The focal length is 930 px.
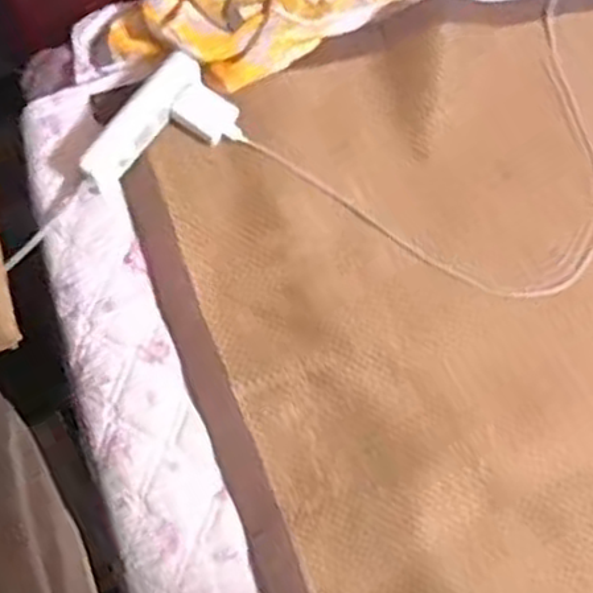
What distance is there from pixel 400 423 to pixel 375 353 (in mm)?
72

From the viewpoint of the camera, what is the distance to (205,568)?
867 mm

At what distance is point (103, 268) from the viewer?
0.956 meters

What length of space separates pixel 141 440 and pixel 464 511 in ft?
1.025

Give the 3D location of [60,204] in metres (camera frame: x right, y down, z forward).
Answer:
(-0.251, -0.098, 0.962)

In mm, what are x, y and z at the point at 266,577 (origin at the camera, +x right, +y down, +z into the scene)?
(-30, 258, 868)

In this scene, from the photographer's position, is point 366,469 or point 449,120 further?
point 449,120

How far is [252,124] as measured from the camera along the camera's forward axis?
996 millimetres

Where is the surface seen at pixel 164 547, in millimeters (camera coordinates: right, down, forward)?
(-125, 234, 874)

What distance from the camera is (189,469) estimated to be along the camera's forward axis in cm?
89.6

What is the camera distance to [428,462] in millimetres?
897

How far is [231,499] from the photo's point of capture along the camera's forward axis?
893 mm

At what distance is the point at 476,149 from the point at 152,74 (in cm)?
36.3

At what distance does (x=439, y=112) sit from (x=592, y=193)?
184mm

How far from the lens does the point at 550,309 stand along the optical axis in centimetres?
95.0

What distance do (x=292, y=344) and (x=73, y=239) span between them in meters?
0.255

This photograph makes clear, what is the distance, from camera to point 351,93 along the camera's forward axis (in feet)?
3.312

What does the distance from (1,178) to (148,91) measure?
23.5 centimetres

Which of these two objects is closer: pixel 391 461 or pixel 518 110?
pixel 391 461

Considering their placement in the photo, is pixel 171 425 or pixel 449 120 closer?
pixel 171 425

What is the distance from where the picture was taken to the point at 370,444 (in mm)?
902
